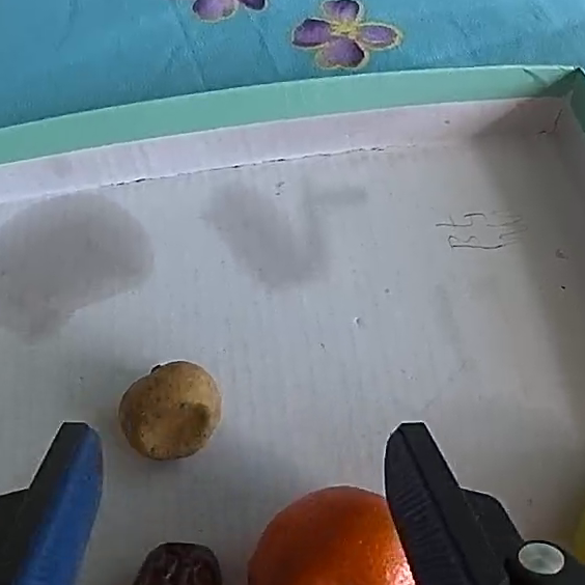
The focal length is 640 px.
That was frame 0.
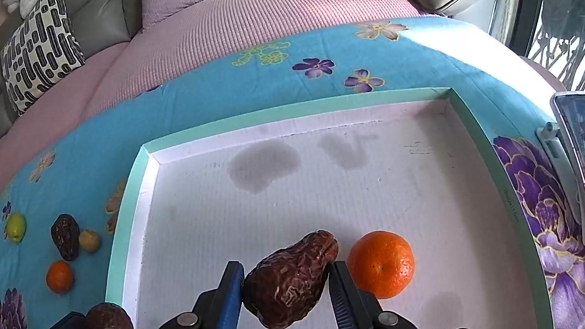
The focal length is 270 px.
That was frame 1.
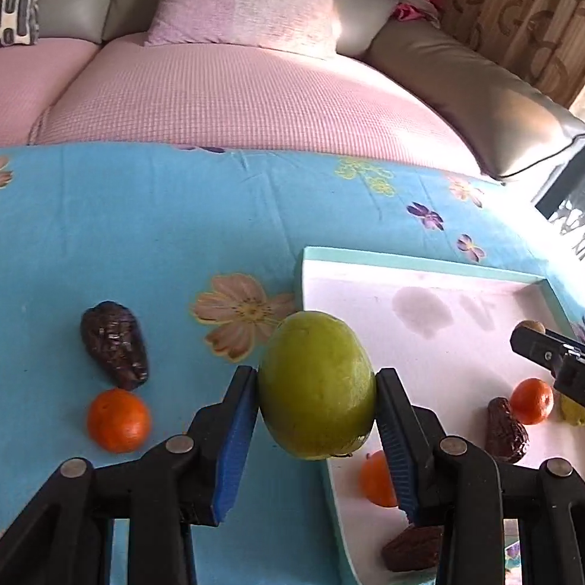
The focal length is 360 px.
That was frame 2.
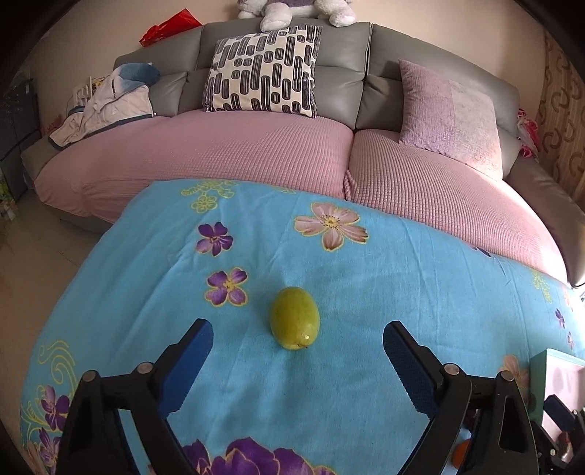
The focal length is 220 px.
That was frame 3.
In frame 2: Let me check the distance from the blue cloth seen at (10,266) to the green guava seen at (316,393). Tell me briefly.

Somewhere around 10.0 in.

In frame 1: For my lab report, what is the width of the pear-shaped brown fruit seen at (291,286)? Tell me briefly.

Somewhere near 1.2 in.

